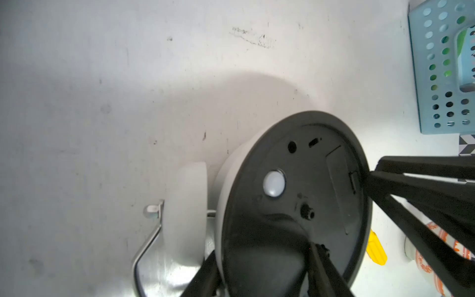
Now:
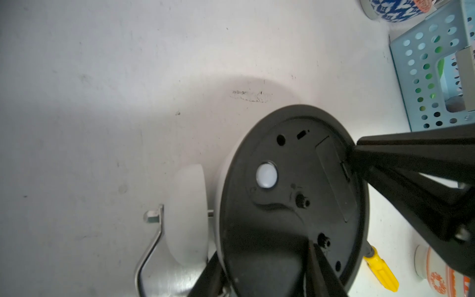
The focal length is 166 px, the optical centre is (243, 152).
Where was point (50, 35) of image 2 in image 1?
out of view
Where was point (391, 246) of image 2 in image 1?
[380, 224]
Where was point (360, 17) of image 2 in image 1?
out of view
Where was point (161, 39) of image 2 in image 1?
out of view
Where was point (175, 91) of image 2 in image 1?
[169, 28]
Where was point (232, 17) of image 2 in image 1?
out of view
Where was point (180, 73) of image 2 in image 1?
[176, 9]
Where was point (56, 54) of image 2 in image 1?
out of view
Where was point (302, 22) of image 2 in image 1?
out of view
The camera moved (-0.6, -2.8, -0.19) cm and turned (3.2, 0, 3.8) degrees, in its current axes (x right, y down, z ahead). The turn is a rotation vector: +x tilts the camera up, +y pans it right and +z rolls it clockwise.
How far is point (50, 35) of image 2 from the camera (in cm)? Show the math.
Same point in image 1: out of view, so can't triangulate
Estimated depth ≈ 9.0 cm
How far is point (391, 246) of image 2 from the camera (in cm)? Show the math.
Same point in image 1: (380, 224)
Lens distortion: small, but non-square pixels can throw off triangulation
Estimated depth ≈ 23.8 cm
